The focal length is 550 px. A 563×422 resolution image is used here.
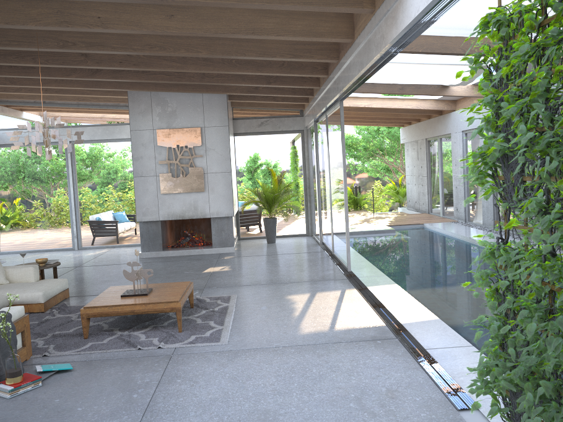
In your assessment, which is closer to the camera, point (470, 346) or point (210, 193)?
point (470, 346)

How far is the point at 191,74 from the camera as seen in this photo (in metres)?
9.70

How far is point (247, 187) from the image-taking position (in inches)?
544

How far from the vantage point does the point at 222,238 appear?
11848 millimetres

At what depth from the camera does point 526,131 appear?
2130 mm

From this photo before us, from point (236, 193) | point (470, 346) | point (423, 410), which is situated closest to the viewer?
point (423, 410)

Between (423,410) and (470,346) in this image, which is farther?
(470,346)

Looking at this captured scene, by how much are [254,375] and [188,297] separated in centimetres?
257

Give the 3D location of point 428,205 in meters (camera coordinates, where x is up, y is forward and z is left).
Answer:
(0.19, 17.96, -4.83)

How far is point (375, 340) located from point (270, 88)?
6861mm

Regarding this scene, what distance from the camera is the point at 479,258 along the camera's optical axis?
2.70 m

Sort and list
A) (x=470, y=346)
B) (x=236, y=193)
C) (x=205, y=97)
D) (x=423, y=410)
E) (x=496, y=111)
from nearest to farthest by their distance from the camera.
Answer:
(x=496, y=111), (x=423, y=410), (x=470, y=346), (x=205, y=97), (x=236, y=193)

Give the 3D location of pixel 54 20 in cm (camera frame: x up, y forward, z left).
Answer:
(213, 614, 252)

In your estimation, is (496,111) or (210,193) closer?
(496,111)

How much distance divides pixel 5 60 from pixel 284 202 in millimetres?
6383

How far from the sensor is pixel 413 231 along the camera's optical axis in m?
14.1

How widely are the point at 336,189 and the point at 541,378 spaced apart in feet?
24.5

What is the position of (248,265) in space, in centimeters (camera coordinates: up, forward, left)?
(-98, 1001, 60)

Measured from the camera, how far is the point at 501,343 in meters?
2.73

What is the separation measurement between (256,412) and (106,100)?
10695 mm

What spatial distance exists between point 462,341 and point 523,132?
11.2 ft

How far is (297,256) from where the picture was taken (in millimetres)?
10701

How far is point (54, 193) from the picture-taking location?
13628 millimetres
